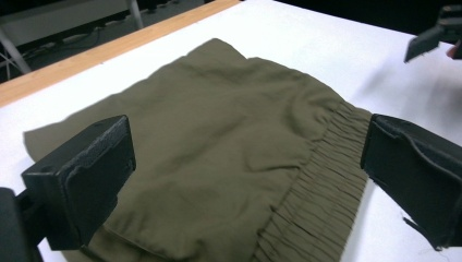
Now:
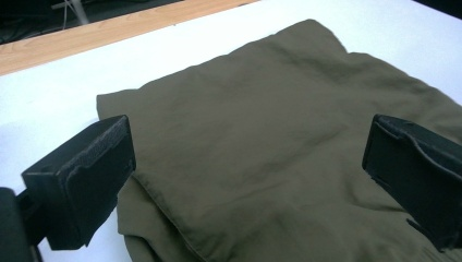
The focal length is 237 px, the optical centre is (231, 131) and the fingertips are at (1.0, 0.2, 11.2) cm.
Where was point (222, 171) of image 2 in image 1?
[139, 170]
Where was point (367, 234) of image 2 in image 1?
[253, 190]
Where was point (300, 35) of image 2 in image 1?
[205, 52]
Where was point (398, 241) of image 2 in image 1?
[274, 189]
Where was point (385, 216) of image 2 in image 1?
[268, 175]
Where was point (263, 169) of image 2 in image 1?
[174, 162]
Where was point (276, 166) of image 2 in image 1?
[186, 158]
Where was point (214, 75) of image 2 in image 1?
[133, 98]
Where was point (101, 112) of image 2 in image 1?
[28, 145]
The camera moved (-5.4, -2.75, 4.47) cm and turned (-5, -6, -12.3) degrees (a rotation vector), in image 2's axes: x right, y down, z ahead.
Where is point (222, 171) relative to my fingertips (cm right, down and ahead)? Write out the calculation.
Match in image 1: (139, 170)
Lens distortion: small
Corrected for the turn = (139, 170) rotated by (5, 6, 12.3) degrees = (163, 131)
Disparity in x = 163 − 222 = -59 px
Pixels from centre = 163 − 231 = -68 px
Depth = (focal length × move right − pixels from centre × move ahead) ÷ disparity = (237 × (-5.4) − (-68) × 4.47) ÷ (-59) = (-1279.8 − (-303.96)) ÷ (-59) = -975.84 ÷ (-59) = 16.5 cm
Right of the camera = (x − centre x) × depth ÷ focal length = (222 − 231) × 16.5 ÷ 237 = -0.6 cm
Down from the camera = (y − centre y) × depth ÷ focal length = (171 − 131) × 16.5 ÷ 237 = 2.8 cm
Offset = (right, down, depth) − fingertips = (-0.6, 2.8, 16.5) − (1.0, 0.2, 11.2) = (-1.6, 2.6, 5.3) cm
Between the fingers? no
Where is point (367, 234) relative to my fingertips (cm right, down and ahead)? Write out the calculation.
Match in image 1: (253, 190)
Lens distortion: small
Corrected for the turn = (253, 190) rotated by (5, 6, 12.3) degrees = (267, 175)
Disparity in x = 267 − 367 = -100 px
Pixels from centre = 267 − 231 = 36 px
Depth = (focal length × move right − pixels from centre × move ahead) ÷ disparity = (237 × (-5.4) − 36 × 4.47) ÷ (-100) = (-1279.8 − 160.92) ÷ (-100) = -1440.72 ÷ (-100) = 14.4 cm
Right of the camera = (x − centre x) × depth ÷ focal length = (367 − 231) × 14.4 ÷ 237 = 8.3 cm
Down from the camera = (y − centre y) × depth ÷ focal length = (234 − 131) × 14.4 ÷ 237 = 6.3 cm
Offset = (right, down, depth) − fingertips = (8.3, 6.3, 14.4) − (1.0, 0.2, 11.2) = (7.3, 6.1, 3.2) cm
Between the fingers? no
